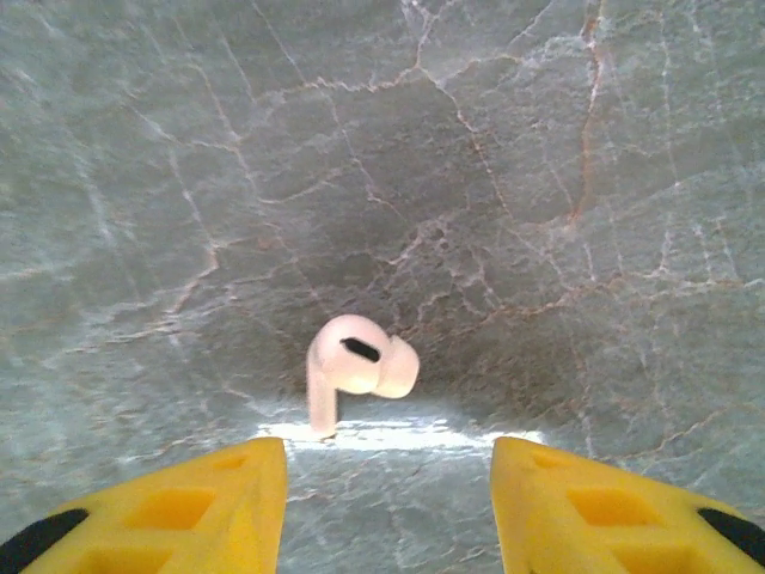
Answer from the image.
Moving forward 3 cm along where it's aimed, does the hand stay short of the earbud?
No

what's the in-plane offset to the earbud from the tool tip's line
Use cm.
Left by 0.7 cm, up by 0.9 cm

